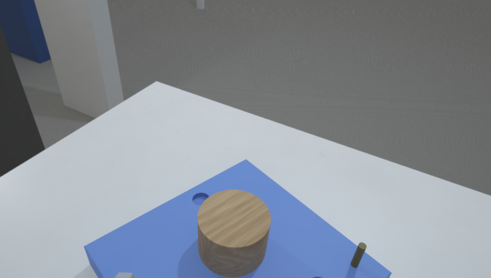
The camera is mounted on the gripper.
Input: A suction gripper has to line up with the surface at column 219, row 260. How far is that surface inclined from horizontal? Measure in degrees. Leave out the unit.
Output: 90
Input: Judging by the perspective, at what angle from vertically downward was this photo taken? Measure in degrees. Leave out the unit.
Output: 53
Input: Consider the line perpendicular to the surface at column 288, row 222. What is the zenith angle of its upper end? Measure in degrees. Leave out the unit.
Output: 0
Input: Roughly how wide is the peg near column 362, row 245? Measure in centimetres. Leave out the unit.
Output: 0.5
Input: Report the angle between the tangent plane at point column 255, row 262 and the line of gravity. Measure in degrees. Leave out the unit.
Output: 0
